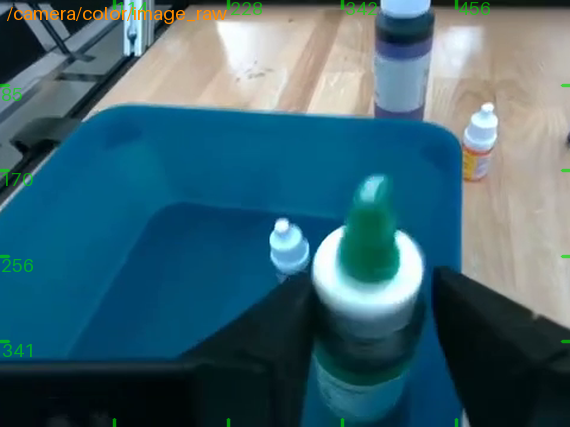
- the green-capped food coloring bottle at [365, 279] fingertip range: 0.022 m
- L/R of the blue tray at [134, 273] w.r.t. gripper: Left
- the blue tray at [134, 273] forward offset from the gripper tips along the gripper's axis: 0.091 m
